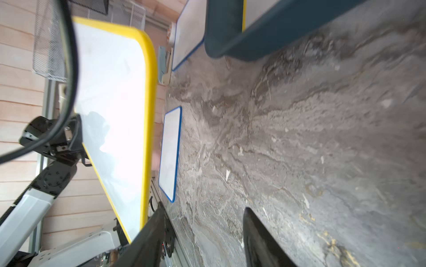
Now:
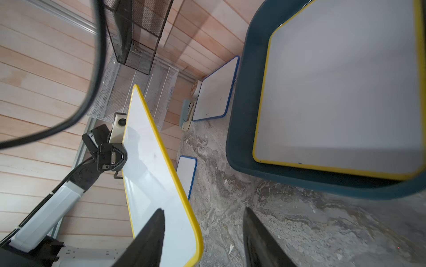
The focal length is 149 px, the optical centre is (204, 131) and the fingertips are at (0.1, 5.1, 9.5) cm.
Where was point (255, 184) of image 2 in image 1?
[248, 89]
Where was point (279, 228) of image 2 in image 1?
[285, 119]
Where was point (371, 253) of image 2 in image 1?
out of view
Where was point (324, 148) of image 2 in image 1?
out of view
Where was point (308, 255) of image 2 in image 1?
[333, 128]
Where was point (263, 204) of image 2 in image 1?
[262, 103]
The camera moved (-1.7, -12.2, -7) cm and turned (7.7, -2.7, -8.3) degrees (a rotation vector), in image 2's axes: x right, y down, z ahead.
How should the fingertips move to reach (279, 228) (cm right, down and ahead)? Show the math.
Same point in image 1: (285, 119)
Lens distortion: small, but non-square pixels can throw off triangulation
Estimated depth ≈ 24.5 cm
Right of the camera ≈ 12.3 cm
Down from the camera ≈ 14.8 cm
From the fingertips = (right, down, depth) − fingertips = (12.3, 14.8, 24.5) − (0.1, 5.1, 9.5) = (12.2, 9.7, 15.0) cm
Between the fingers? no
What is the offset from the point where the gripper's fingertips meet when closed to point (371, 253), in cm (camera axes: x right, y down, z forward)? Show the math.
Same point in image 1: out of view, so can't triangulate
Estimated depth ≈ 15.6 cm
Right of the camera ≈ 17.5 cm
Down from the camera ≈ 11.8 cm
From the fingertips = (right, down, depth) − fingertips = (17.5, 11.8, 15.6) − (0.1, 5.1, 9.5) = (17.4, 6.7, 6.1) cm
Between the fingers? no
